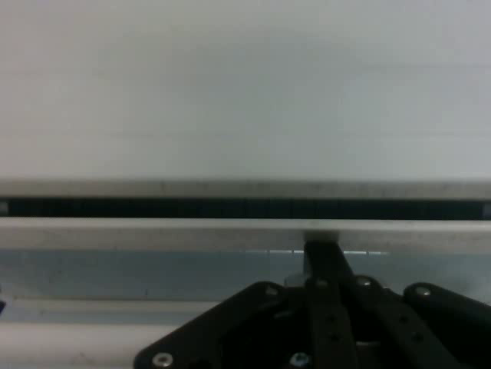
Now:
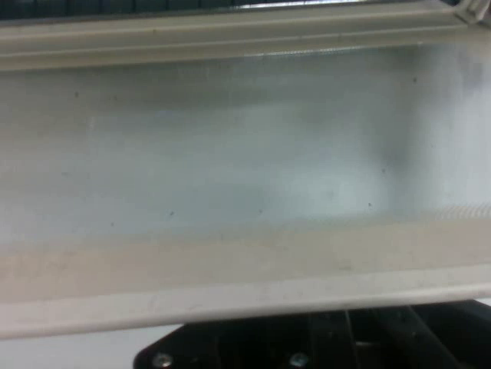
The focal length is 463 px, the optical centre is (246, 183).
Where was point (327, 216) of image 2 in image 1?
out of view
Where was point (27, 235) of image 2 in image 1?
out of view
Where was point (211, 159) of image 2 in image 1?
out of view
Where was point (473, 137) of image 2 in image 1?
out of view
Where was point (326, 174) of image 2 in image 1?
out of view
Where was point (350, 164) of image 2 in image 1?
out of view
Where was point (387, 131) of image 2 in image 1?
out of view
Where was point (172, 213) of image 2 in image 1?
out of view
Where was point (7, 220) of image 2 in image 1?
out of view
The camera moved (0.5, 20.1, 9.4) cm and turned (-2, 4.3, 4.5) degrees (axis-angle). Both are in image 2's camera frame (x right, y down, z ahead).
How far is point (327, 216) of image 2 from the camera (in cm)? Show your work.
Match in image 1: out of view, so can't triangulate
Depth ≈ 31.5 cm
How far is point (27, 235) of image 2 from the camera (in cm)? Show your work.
Match in image 1: out of view, so can't triangulate
Depth ≈ 31.0 cm
